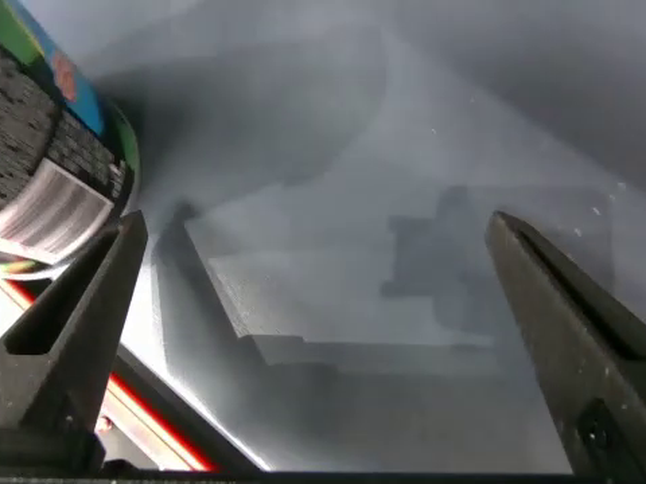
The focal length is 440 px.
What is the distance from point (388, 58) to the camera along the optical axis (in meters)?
0.149

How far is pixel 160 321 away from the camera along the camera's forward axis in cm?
13.3

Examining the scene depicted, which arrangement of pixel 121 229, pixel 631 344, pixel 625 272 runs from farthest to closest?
pixel 625 272 → pixel 121 229 → pixel 631 344

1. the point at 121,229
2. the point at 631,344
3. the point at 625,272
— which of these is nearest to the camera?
the point at 631,344

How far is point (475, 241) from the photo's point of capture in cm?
13.6

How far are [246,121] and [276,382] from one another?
0.267 feet

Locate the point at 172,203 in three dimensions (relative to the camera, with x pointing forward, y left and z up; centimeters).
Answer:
(13.9, 4.8, 1.2)

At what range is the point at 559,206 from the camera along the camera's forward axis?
0.140 metres

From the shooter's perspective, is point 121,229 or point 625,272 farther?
point 625,272

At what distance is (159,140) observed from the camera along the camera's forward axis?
14.3cm

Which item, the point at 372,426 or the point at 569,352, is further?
the point at 372,426

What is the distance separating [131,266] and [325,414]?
6.6cm

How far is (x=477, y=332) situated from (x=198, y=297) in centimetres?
8.2

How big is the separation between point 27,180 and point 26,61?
0.027 metres

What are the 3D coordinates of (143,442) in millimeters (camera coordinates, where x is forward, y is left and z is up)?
(128, 54, -60)

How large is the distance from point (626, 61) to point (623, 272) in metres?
0.069

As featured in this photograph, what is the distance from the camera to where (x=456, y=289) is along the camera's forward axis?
13.3 centimetres

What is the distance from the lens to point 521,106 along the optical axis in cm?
14.7

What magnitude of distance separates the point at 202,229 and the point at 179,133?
0.110ft

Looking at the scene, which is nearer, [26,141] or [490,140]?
[26,141]

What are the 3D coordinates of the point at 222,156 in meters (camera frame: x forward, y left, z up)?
(0.140, 0.032, 0.027)

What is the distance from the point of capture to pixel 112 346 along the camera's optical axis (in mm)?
95

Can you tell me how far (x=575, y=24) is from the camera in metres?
0.154
